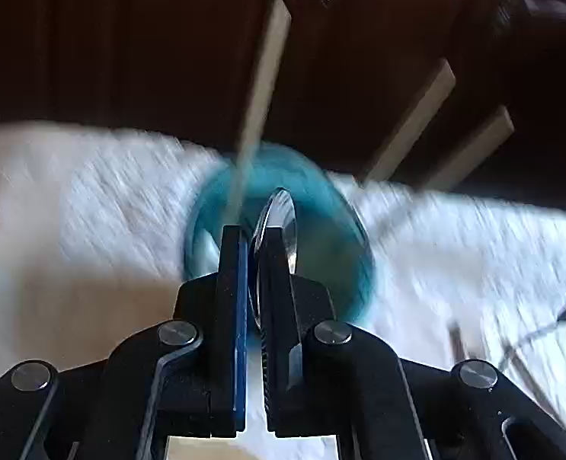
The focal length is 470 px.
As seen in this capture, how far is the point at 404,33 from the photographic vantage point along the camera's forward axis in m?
0.844

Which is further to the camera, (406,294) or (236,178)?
(406,294)

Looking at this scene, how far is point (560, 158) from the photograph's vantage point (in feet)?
3.569

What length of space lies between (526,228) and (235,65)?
0.627 metres

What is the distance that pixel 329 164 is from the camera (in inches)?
43.40

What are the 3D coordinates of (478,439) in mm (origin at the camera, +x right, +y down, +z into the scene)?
(31, 34, 64)

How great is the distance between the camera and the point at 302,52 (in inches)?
33.62

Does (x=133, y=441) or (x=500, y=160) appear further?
(x=500, y=160)

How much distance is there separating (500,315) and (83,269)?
39.2 cm

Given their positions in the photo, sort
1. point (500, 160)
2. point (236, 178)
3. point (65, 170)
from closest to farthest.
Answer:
point (236, 178) < point (65, 170) < point (500, 160)

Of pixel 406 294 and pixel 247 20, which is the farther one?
pixel 247 20

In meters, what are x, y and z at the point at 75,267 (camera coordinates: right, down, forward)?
(-0.158, 0.034, 0.338)

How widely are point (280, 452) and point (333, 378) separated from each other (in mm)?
270

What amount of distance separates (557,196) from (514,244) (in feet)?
2.741

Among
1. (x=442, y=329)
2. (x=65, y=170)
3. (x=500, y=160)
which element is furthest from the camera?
(x=500, y=160)

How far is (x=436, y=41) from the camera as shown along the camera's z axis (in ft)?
2.832

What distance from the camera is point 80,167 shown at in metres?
0.362

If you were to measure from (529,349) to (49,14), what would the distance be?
0.903m

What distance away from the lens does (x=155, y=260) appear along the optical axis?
1.194 feet

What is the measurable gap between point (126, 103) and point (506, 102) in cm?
87.3

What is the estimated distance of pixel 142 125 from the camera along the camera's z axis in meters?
0.953

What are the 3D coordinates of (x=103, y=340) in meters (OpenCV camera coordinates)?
(-0.129, 0.086, 0.324)

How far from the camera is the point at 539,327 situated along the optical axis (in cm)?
44.7
